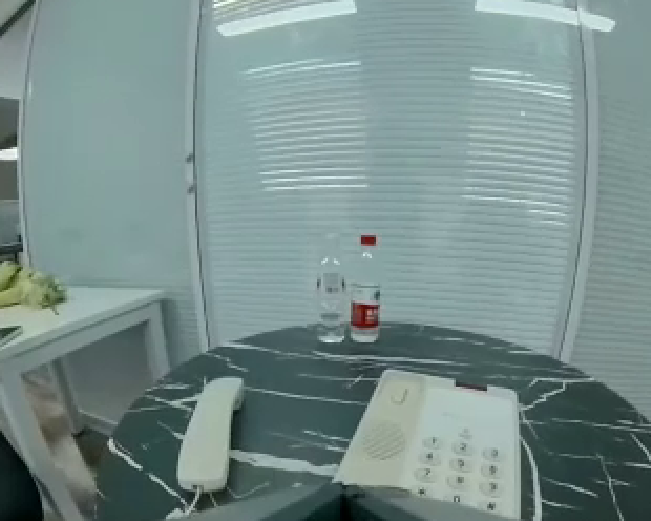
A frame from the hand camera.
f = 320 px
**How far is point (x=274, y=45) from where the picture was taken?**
85.4 cm.

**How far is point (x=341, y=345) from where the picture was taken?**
64.9 cm.

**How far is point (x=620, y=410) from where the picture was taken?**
34.1 cm.

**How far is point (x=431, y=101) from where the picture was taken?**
75.9 cm.

